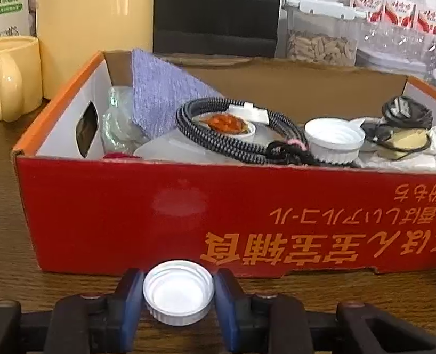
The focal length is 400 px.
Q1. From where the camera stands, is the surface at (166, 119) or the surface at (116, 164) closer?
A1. The surface at (116, 164)

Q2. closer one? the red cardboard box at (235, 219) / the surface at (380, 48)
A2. The red cardboard box at (235, 219)

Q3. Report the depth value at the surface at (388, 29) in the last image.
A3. Approximately 59.6 centimeters

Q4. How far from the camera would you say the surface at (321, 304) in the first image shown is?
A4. Approximately 19.9 centimeters

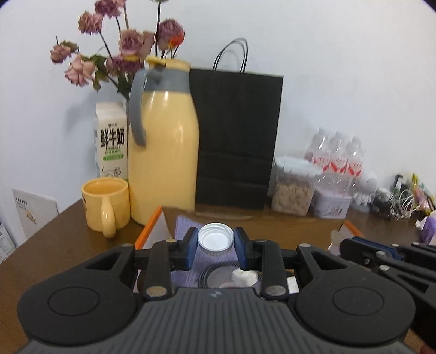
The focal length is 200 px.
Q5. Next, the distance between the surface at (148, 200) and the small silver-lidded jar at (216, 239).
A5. Approximately 25.4 centimeters

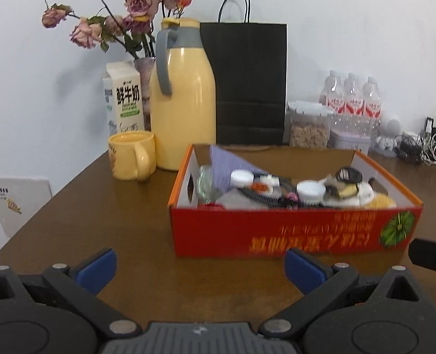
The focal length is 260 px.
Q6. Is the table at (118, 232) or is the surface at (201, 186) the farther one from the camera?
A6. The surface at (201, 186)

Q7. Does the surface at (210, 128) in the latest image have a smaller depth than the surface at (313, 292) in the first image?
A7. Nope

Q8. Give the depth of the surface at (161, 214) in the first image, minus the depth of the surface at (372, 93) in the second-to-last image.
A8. -30.5 centimeters

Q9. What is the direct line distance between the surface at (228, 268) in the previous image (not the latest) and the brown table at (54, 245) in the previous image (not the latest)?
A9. Approximately 30.2 centimeters

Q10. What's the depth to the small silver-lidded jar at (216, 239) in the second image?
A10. Approximately 13.7 centimeters

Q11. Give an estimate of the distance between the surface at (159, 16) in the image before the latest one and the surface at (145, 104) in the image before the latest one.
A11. Approximately 38.0 centimeters

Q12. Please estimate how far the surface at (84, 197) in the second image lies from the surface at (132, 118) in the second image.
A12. Approximately 16.8 centimeters

